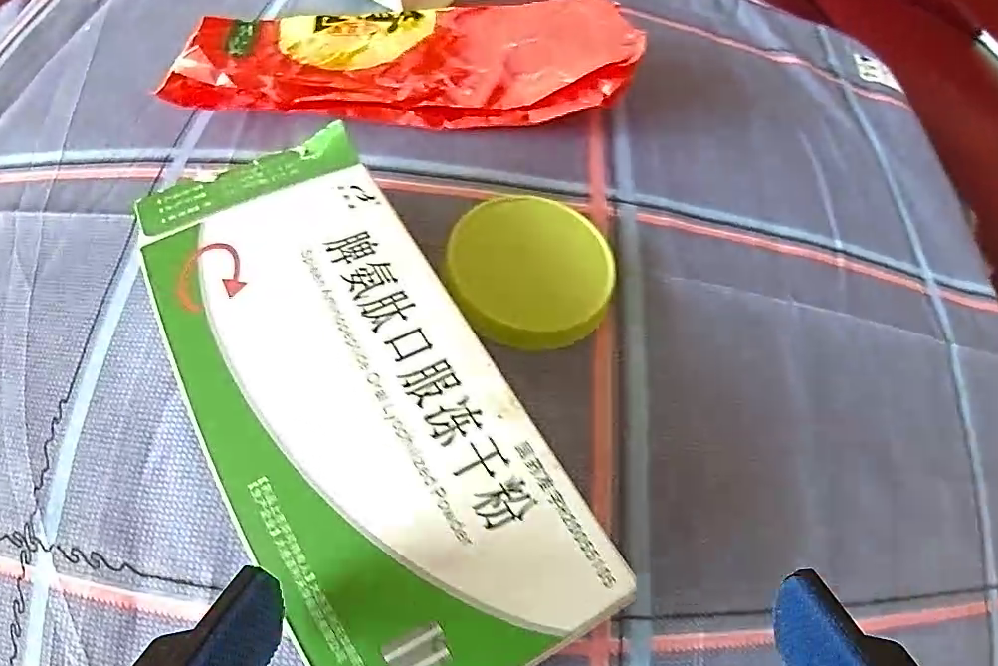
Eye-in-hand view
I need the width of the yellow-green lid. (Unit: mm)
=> around 56 mm
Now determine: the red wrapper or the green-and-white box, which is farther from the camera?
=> the red wrapper
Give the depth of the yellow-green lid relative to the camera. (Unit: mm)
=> around 191 mm
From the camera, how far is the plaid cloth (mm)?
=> around 202 mm
